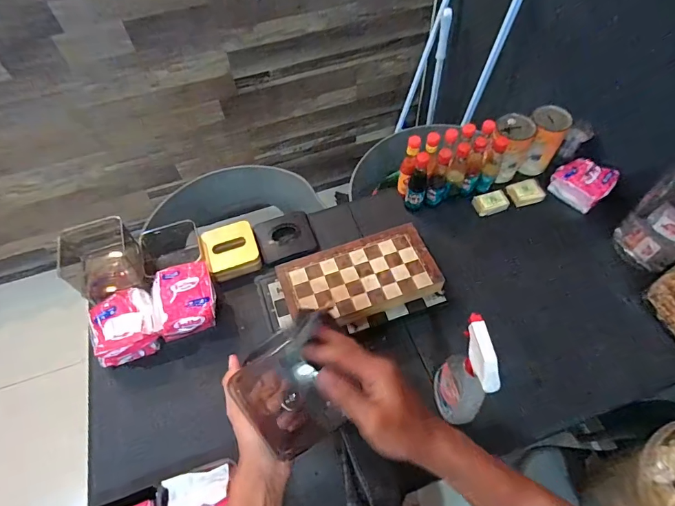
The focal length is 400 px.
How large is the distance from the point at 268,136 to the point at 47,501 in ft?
5.02

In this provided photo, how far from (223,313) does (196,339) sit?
0.07 metres

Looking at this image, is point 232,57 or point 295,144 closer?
point 232,57

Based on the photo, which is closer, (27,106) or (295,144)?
(27,106)

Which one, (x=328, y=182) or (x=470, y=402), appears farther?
(x=328, y=182)

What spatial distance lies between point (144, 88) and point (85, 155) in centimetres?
32.9

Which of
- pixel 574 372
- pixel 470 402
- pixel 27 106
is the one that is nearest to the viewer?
pixel 470 402

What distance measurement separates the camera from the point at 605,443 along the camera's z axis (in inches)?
49.93

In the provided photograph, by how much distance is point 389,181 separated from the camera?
1.06 m

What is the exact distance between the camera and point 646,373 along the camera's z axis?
2.824 feet

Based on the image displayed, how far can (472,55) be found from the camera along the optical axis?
51.16 inches

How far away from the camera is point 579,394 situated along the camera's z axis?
97.3 cm

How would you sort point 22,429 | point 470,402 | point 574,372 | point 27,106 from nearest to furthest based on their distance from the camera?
1. point 470,402
2. point 574,372
3. point 27,106
4. point 22,429

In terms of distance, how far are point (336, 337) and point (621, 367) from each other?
81.7 cm

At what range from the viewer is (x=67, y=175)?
143.4cm

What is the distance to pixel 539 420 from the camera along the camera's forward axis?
1.02 m

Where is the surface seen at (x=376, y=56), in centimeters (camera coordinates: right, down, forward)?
(14.3, -73.6, 149.6)

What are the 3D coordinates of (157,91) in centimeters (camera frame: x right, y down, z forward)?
(-61.0, -54.7, 134.6)

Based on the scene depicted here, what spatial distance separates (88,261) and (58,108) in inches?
30.96

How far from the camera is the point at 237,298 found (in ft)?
2.70

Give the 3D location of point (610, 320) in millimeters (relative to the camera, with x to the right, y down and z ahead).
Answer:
(598, 147, 887)

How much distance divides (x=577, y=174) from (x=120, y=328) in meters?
1.00

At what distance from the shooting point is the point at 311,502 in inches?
24.52
